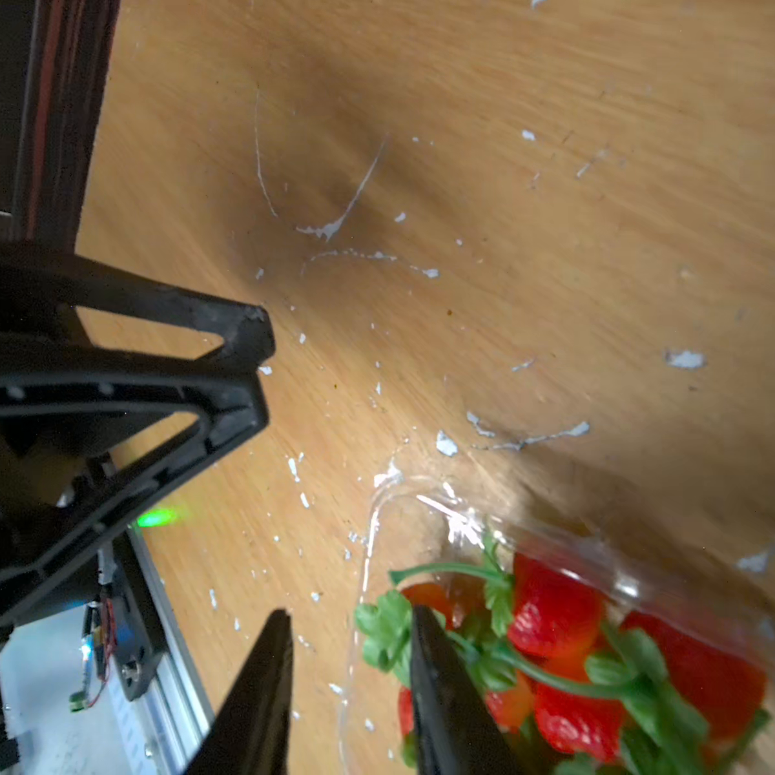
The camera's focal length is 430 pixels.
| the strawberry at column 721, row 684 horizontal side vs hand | Right |
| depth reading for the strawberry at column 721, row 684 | 8.9 centimeters |
